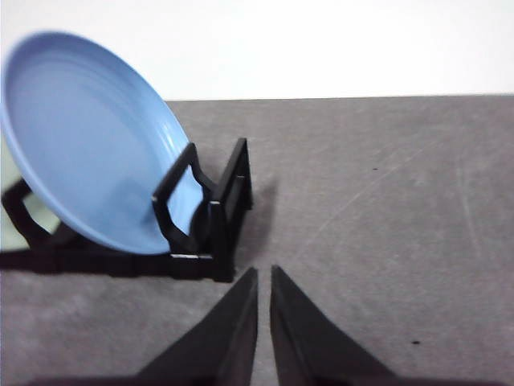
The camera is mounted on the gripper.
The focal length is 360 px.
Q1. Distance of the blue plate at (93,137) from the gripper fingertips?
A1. My estimate: 10.0 in.

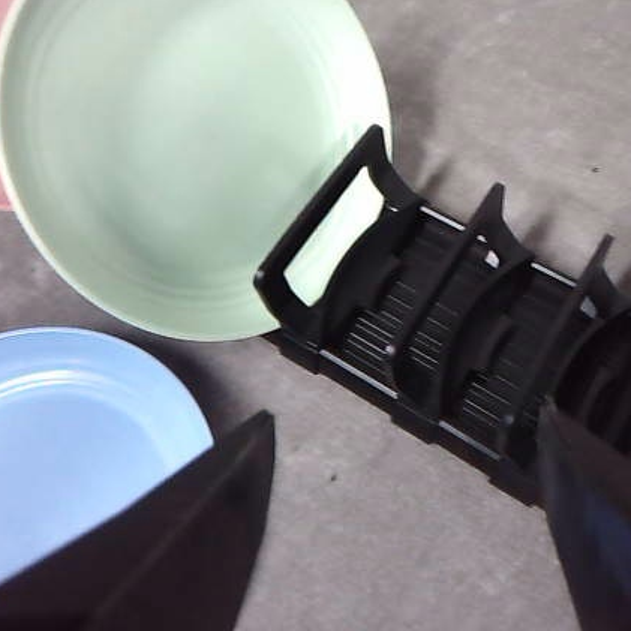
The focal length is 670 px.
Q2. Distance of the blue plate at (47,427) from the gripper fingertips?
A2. My estimate: 11.4 in.

